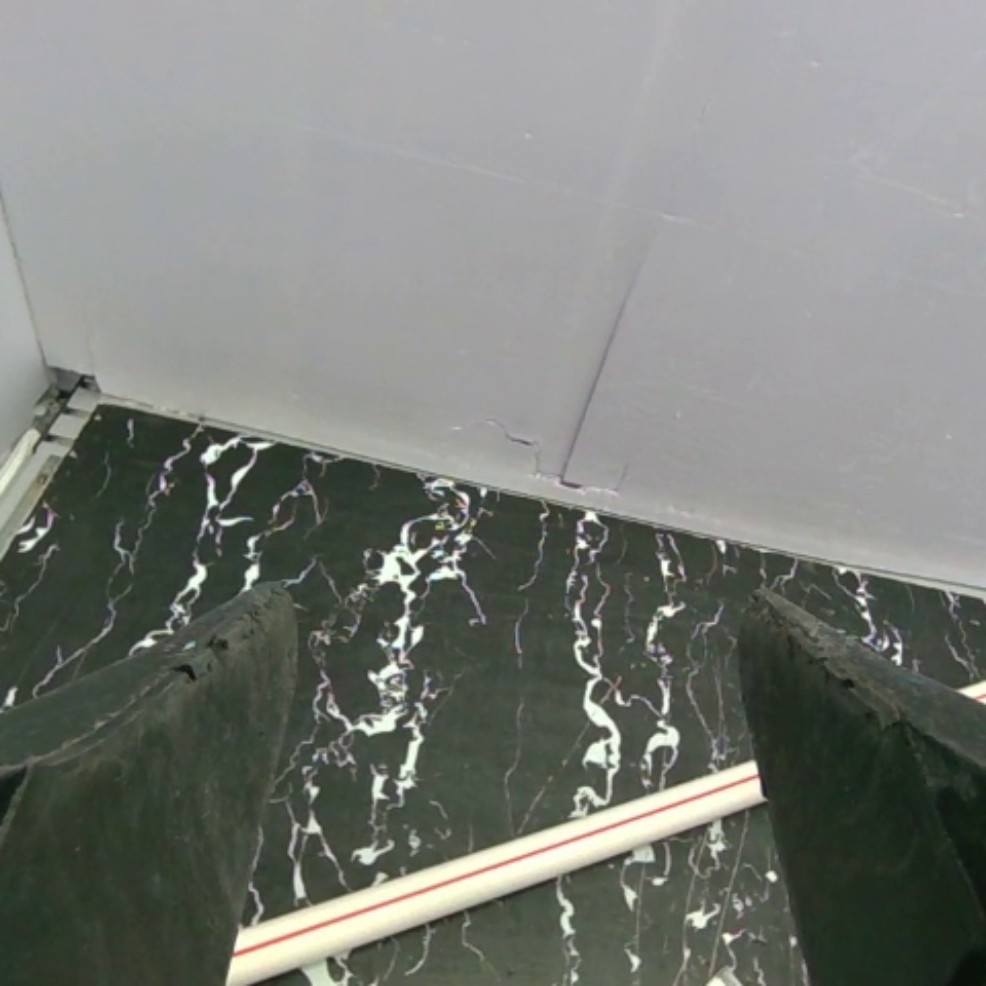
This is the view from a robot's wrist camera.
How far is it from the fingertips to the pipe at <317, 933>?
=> 35.4 cm
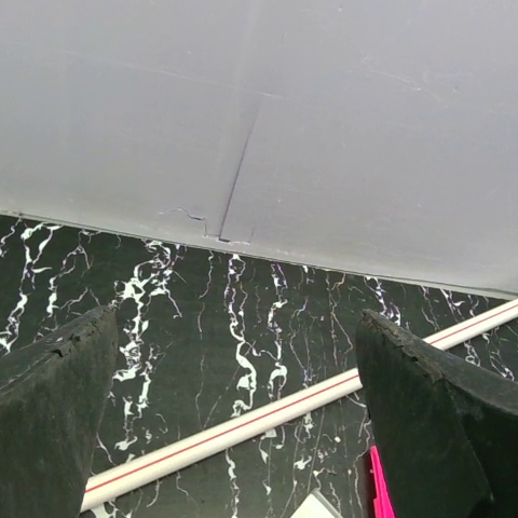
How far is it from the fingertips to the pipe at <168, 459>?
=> 35.4 cm
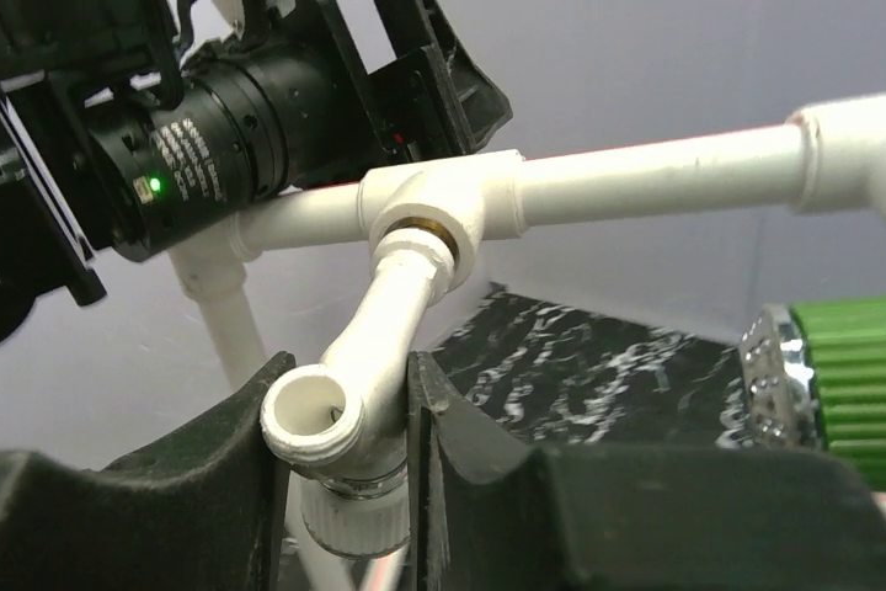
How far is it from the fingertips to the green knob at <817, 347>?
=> 10.3 cm
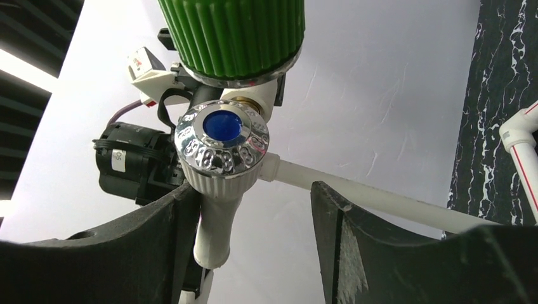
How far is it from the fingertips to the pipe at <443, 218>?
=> 25.1 cm
